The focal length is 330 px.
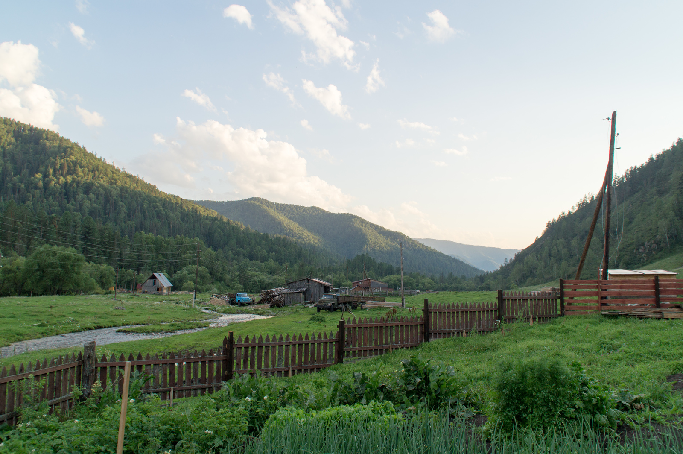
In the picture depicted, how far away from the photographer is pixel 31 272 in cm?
5609

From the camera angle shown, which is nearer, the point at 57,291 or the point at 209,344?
the point at 209,344

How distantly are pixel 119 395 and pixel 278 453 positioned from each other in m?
4.88

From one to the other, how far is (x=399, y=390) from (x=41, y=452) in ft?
14.6

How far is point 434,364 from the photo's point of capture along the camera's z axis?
18.5 ft

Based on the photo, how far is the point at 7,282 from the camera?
55031 millimetres

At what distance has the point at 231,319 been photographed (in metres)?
37.5

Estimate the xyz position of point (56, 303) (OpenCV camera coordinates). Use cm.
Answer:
(-3384, 904, 3925)

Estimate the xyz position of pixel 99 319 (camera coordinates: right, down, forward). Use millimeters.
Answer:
(-22628, 8613, 30828)

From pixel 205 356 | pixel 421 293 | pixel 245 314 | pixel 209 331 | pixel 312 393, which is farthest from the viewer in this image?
pixel 421 293

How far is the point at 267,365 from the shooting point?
30.0ft

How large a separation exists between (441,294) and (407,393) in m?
52.6

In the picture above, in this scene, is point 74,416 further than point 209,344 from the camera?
No

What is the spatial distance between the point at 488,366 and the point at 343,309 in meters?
23.0

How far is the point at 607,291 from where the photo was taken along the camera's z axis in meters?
13.9

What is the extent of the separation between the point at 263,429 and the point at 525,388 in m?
2.99

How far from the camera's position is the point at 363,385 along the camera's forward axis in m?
5.24

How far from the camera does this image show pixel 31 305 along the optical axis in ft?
114

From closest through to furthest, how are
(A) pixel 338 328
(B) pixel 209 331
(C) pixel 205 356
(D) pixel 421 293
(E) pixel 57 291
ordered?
(C) pixel 205 356 → (A) pixel 338 328 → (B) pixel 209 331 → (E) pixel 57 291 → (D) pixel 421 293

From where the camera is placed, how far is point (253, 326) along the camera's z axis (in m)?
25.5

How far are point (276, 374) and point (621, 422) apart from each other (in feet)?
24.2

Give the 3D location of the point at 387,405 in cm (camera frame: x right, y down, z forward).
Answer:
(58, 227, 418)

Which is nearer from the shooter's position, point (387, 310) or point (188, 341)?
point (188, 341)
